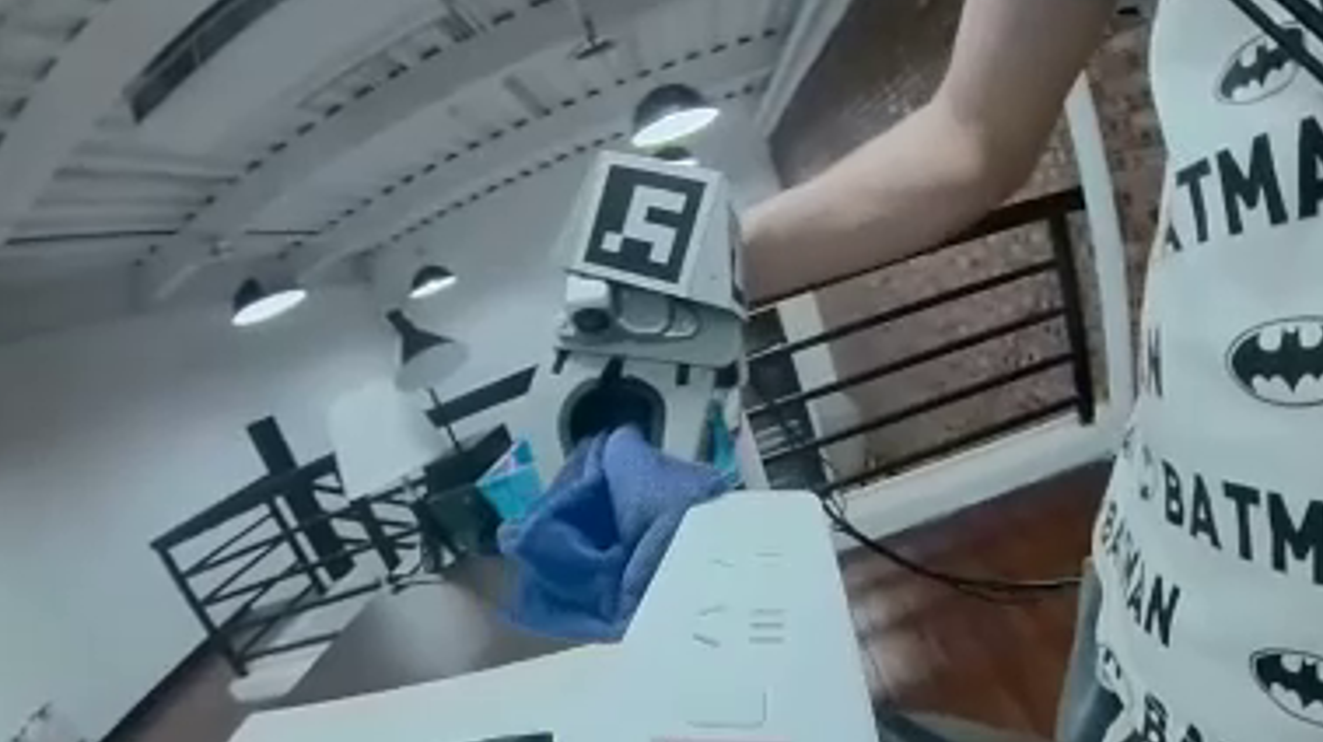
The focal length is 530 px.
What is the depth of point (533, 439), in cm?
26.4
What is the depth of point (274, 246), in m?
3.880
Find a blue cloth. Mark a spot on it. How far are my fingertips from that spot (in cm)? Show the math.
Where the fingertips would meet: pixel (727, 689), depth ≈ 11.0 cm
Blue cloth: pixel (589, 551), depth ≈ 20.6 cm
Forward = object depth − fingertip depth = 20.6 − 11.0 = 9.6 cm
Right of the fingertips ≈ -4.8 cm
Down from the fingertips ≈ -1.2 cm
Distance = √(forward² + right² + down²) = √(9.6² + (-4.8)² + (-1.2)²) = 10.8 cm
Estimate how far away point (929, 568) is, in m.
1.572
